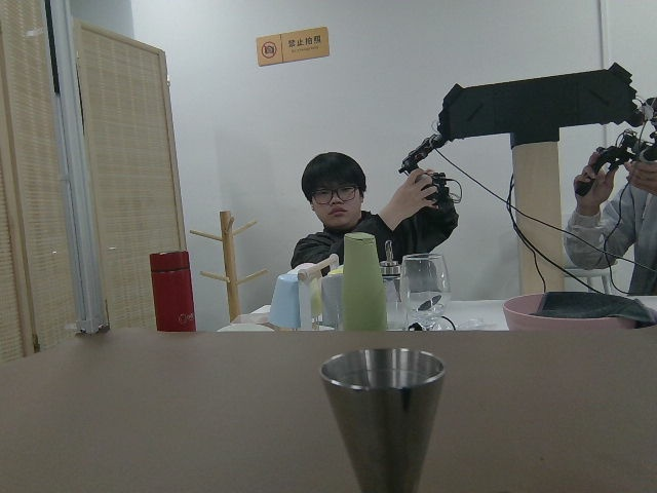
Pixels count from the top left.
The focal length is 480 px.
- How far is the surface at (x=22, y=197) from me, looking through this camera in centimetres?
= 118.4
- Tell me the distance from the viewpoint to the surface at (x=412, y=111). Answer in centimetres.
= 245.5
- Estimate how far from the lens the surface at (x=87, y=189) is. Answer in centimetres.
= 74.6
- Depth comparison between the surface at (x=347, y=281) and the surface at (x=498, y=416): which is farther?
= surface at (x=347, y=281)
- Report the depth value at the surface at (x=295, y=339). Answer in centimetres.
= 65.5
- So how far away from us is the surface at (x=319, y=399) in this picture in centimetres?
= 44.6
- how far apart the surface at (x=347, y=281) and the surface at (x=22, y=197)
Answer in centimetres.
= 93.1
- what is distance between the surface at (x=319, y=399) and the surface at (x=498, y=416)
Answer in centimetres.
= 15.8
